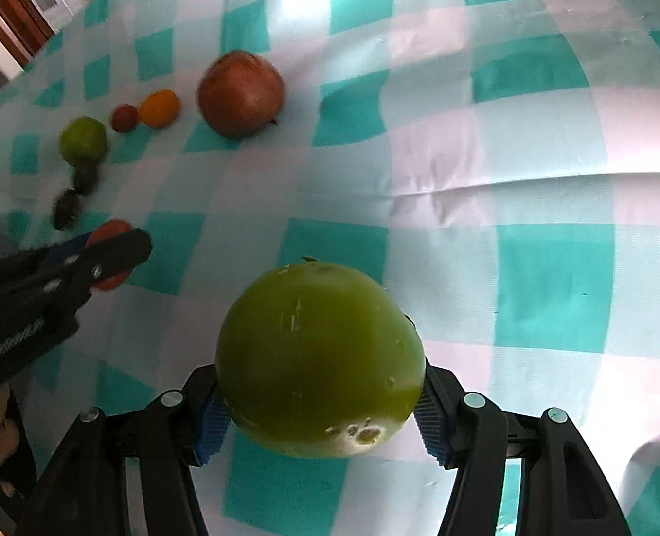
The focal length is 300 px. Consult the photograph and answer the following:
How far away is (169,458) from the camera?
0.048m

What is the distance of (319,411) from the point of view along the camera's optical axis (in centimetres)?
6.4

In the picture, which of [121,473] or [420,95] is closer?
[121,473]

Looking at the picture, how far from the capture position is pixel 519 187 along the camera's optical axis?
0.099 m

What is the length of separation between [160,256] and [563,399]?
0.718ft

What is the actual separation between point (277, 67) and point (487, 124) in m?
0.172

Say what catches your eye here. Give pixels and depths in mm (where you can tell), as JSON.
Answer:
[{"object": "large green fruit", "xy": [321, 357], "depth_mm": 65}, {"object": "wooden door", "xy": [10, 11]}]

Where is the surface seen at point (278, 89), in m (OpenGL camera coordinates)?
(-0.033, 0.118, -0.170)

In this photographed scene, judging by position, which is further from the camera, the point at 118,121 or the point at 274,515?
the point at 118,121

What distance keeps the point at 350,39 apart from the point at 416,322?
0.186m

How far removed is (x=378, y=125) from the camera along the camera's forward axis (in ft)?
0.474

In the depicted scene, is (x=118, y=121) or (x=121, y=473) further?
(x=118, y=121)

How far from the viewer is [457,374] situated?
109 mm

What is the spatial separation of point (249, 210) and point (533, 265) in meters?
0.142

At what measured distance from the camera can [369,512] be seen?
9.2cm

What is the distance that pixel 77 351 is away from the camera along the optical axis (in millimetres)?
143

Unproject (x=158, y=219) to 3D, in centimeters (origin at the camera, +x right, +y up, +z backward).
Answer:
(-11.1, 3.2, -17.0)

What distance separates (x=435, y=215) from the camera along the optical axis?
0.430 ft
